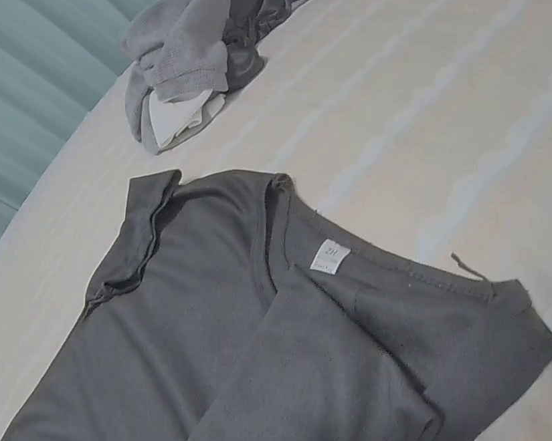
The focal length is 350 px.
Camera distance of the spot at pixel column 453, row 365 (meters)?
Roughly 0.127 meters from the viewpoint.
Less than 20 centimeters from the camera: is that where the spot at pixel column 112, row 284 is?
No
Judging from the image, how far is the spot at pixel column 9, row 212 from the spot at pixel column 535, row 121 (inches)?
They're about 75.0 inches apart.
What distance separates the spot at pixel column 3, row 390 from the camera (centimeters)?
About 41.1 centimeters from the camera.
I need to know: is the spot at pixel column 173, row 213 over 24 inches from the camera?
No
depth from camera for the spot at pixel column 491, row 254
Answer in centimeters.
I'd say 15.2 centimeters.
